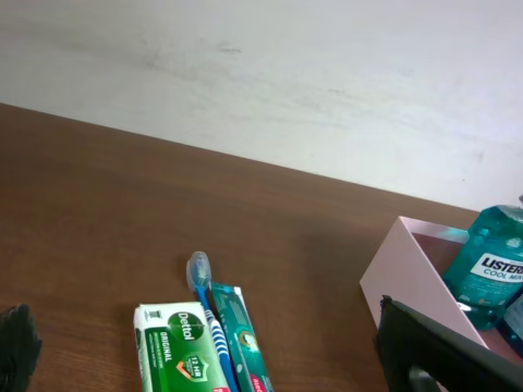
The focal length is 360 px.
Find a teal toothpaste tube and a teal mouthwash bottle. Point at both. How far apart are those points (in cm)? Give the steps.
Teal toothpaste tube: pixel (246, 357), depth ≈ 26.3 cm
Teal mouthwash bottle: pixel (510, 245), depth ≈ 30.1 cm
Difference in the image plane ≈ 24.4 cm
Depth difference = 30.1 - 26.3 = 3.8 cm
Total distance = √(difference in the image plane² + depth difference²) = √(24.4² + 3.8²) = 24.7 cm
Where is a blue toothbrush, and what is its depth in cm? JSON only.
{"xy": [198, 272], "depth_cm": 32.9}
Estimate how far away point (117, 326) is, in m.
0.29
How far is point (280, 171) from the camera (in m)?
0.61
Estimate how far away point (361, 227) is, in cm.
50.7
